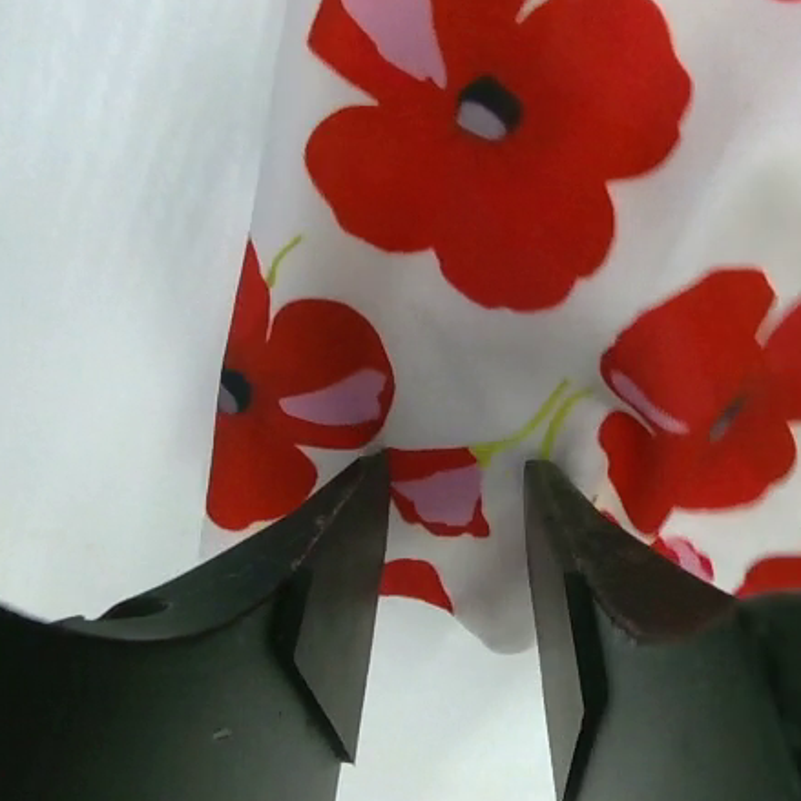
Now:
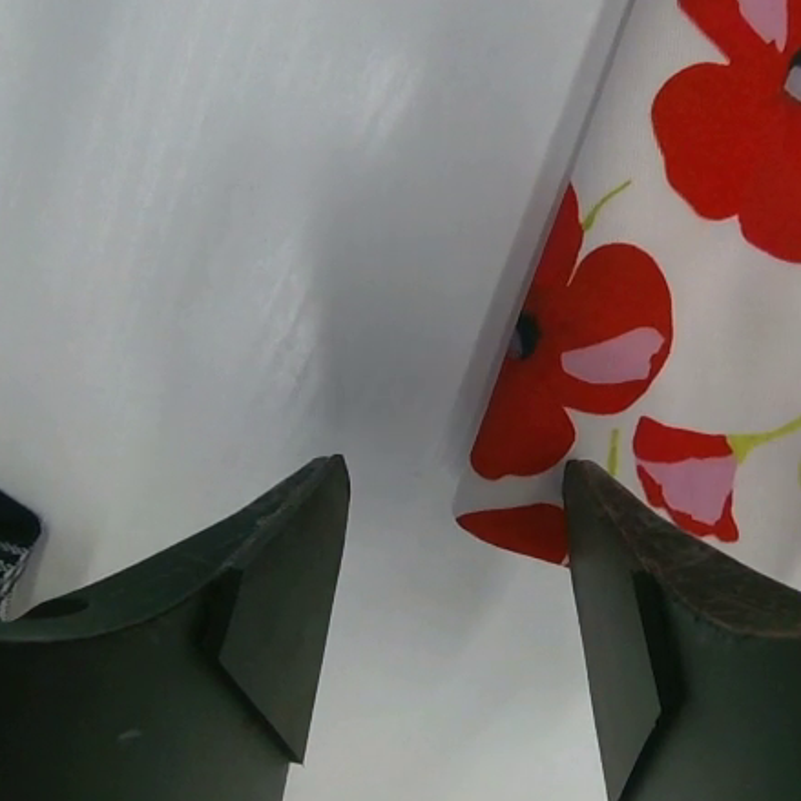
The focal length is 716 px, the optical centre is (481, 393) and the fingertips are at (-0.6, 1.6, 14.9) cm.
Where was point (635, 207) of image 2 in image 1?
[315, 259]
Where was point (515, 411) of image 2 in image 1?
[245, 461]
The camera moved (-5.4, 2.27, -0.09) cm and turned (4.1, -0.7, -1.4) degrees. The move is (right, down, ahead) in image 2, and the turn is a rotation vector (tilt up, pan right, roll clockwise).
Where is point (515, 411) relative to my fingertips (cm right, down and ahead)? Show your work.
Match in image 1: (245, 461)
Lens distortion: small
Without the rotation = (245, 461) rotated by (-4.1, 0.7, 1.4) degrees = (250, 507)
Disparity in x = 250 - 515 = -265 px
Pixels from centre = 250 - 481 = -231 px
Depth = (focal length * move right - pixels from centre * move ahead) / disparity = (716 * (-5.4) - (-231) * (-0.09)) / (-265) = (-3866.4 - 20.79) / (-265) = -3887.19 / (-265) = 14.7 cm
Right of the camera = (x - centre x) * depth / focal length = (515 - 481) * 14.7 / 716 = 0.7 cm
Down from the camera = (y - centre y) * depth / focal length = (411 - 393) * 14.7 / 716 = 0.4 cm
Offset = (right, down, depth) - fingertips = (0.7, 0.4, 14.7) - (-0.6, 1.6, 14.9) = (1.3, -1.2, -0.2) cm
Would closing now pinch that exact spot? maybe
